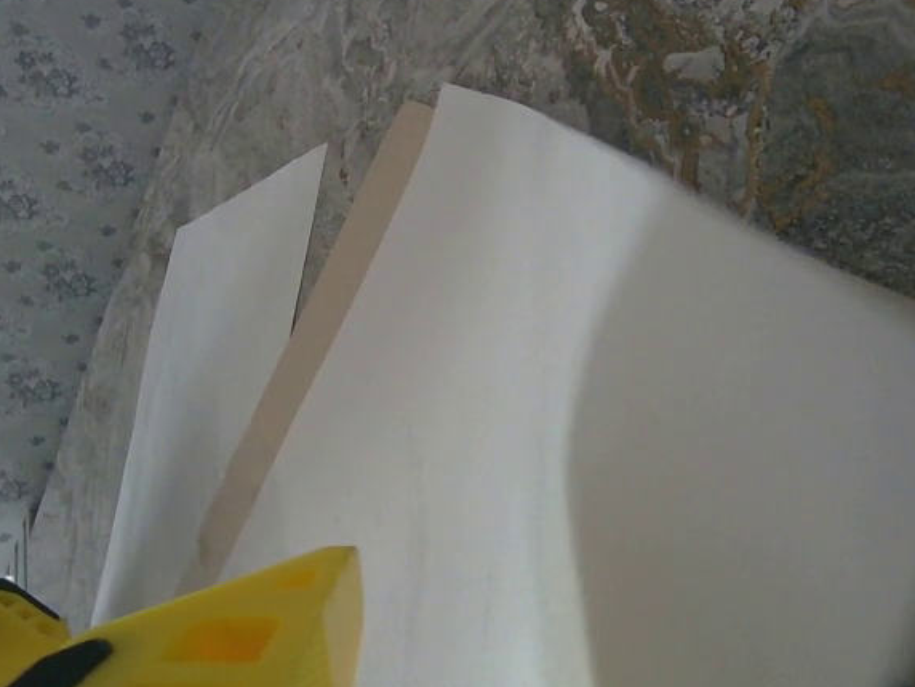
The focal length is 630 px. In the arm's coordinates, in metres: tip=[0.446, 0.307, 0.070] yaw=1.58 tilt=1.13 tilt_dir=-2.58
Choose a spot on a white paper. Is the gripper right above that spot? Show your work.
White paper: pixel (626, 450)
Going straight down, the gripper lands at: (631, 582)
Gap right in the picture ≈ 0.004 m
Gap up in the picture ≈ 0.025 m
Picture right, in the arm's axes = (cos(yaw), sin(yaw)) = (cos(1.58), sin(1.58)) = (-0.009, 1.000)
Picture up, in the arm's axes = (-sin(yaw), cos(yaw)) = (-1.000, -0.009)
Move = gap right × picture right + gap up × picture up = 0.004 × (-0.009, 1.000) + 0.025 × (-1.000, -0.009) = (-0.025, 0.004) m
Target = tip + move = (0.446, 0.307) + (-0.025, 0.004) = (0.421, 0.311) m
Distance to move = √((-0.025)² + 0.004²) = 0.025 m
Lined up (within 0.02 m)? 0.025 ≥ 0.02, so no
